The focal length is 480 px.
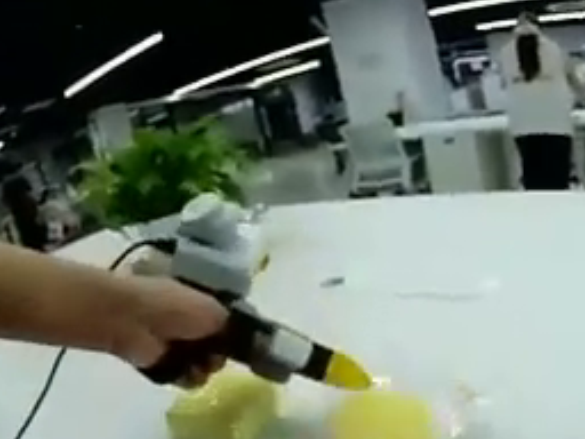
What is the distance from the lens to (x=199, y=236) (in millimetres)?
359

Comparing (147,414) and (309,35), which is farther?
(309,35)

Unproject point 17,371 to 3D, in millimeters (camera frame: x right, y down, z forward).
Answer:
(-467, 239, 692)

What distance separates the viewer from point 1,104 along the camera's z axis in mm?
4637

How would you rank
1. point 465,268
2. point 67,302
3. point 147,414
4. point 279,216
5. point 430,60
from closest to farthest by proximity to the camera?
point 67,302
point 147,414
point 465,268
point 279,216
point 430,60

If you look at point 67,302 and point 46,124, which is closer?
point 67,302

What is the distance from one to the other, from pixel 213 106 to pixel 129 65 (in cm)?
111.3

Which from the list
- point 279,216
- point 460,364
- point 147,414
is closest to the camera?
point 460,364

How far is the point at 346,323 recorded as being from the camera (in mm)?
597

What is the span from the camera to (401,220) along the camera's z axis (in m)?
1.051

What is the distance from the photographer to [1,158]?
4680mm

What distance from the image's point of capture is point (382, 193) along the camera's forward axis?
11.862 feet

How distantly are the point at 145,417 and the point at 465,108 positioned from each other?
18.765ft

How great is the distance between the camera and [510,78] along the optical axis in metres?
2.494

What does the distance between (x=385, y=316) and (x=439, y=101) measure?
213.53 inches

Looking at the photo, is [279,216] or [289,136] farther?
[289,136]

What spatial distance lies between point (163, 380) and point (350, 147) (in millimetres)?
3487

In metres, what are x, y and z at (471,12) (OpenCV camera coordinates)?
(2.176, -2.632, 5.315)

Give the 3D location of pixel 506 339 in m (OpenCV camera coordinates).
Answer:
(0.227, 0.119, 0.465)

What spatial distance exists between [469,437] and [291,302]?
0.405 metres

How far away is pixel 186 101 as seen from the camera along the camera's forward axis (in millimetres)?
5421

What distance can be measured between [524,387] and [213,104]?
5456mm

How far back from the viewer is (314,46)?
18.511 feet
